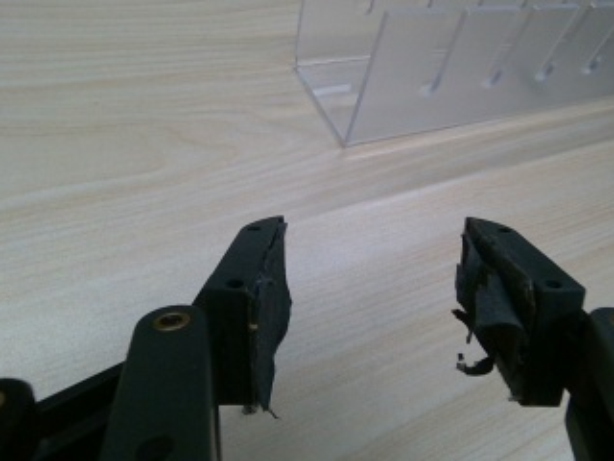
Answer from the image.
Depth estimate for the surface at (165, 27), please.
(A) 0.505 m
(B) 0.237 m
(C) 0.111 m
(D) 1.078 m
B

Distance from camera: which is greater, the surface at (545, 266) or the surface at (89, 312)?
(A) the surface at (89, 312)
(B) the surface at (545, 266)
A

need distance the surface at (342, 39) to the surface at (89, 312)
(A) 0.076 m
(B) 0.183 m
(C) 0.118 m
B

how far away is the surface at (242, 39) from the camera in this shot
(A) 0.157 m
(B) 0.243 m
B

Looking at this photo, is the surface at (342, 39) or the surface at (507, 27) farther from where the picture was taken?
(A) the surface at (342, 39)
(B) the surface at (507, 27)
A

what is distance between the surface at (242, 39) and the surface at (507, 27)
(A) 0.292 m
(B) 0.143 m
B

